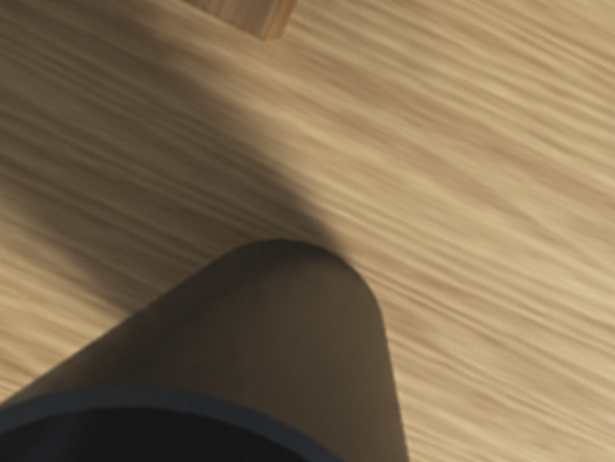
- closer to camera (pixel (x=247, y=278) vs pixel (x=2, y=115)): Pixel (x=247, y=278)
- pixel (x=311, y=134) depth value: 20.7cm
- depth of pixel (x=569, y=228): 20.4cm
